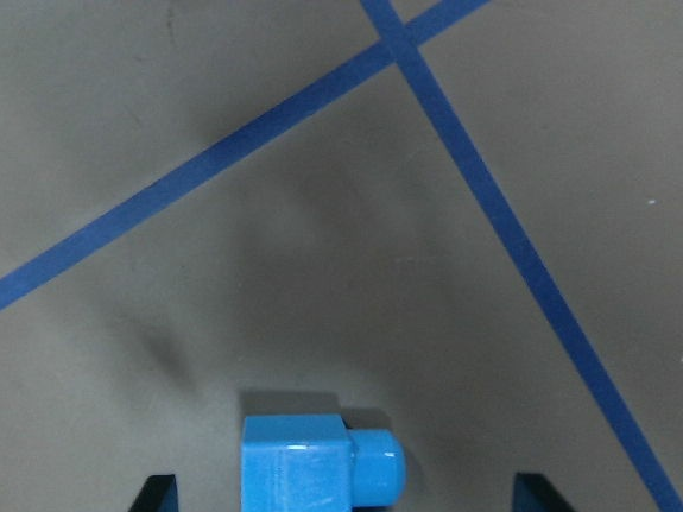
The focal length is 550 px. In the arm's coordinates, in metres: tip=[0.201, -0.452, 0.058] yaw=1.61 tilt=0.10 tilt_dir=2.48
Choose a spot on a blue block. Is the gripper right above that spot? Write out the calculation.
Blue block: at (311, 469)
Going straight down, the gripper lands at: (339, 455)
Error right in the picture ≈ -0.009 m
Error up in the picture ≈ -0.005 m
Picture right, in the arm's axes = (cos(yaw), sin(yaw)) = (cos(1.61), sin(1.61)) = (-0.039, 0.999)
Picture up, in the arm's axes = (-sin(yaw), cos(yaw)) = (-0.999, -0.039)
Move = error right × picture right + error up × picture up = -0.009 × (-0.039, 0.999) + (-0.005) × (-0.999, -0.039) = (0.005, -0.009) m
New position = tip + move = (0.201, -0.452) + (0.005, -0.009) = (0.206, -0.461) m
Length of the move = √(0.005² + (-0.009)²) = 0.010 m
Lined up (within 0.02 m)? 0.010 < 0.02, so yes
